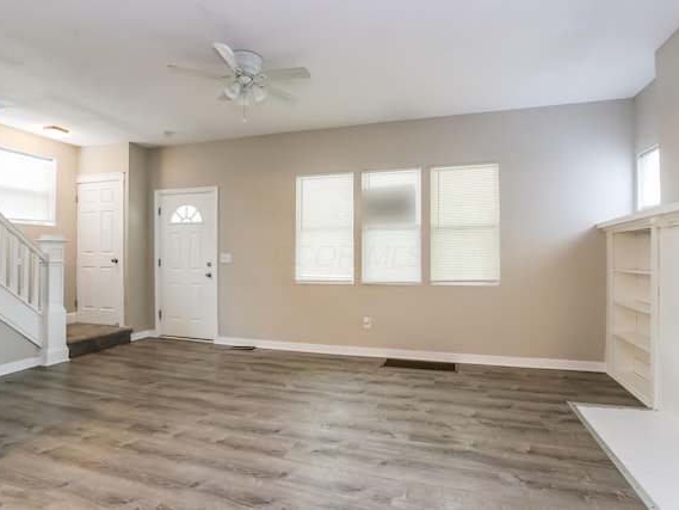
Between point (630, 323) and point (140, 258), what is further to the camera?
point (140, 258)

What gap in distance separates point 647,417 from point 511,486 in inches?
60.2

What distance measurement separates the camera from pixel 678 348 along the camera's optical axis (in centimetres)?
239

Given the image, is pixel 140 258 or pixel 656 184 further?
pixel 140 258

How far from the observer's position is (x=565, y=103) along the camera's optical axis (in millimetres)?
3618

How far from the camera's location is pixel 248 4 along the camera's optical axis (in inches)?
88.1

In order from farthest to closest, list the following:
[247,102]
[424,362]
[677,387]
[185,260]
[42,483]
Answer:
[185,260] > [424,362] > [247,102] > [677,387] > [42,483]

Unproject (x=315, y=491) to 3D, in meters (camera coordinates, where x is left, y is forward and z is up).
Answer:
(0.12, 1.80, -1.21)

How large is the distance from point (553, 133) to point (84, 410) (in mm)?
5025

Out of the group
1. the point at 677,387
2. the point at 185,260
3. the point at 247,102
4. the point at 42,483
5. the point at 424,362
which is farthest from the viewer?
the point at 185,260

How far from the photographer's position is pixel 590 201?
3.58 meters

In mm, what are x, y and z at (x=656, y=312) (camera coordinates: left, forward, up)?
(-2454, 2653, -442)

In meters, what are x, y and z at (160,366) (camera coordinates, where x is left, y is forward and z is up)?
(1.97, 3.93, -1.22)

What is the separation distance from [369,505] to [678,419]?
7.64ft

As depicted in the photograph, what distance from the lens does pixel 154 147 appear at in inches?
206

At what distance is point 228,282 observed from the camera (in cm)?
484

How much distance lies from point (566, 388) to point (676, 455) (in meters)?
1.10

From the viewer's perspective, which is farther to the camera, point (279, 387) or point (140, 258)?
point (140, 258)

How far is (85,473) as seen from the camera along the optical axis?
6.50 ft

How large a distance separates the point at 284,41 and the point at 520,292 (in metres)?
3.30

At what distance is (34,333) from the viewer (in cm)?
393

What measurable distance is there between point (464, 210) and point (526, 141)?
965mm

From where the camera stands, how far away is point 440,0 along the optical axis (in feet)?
7.12
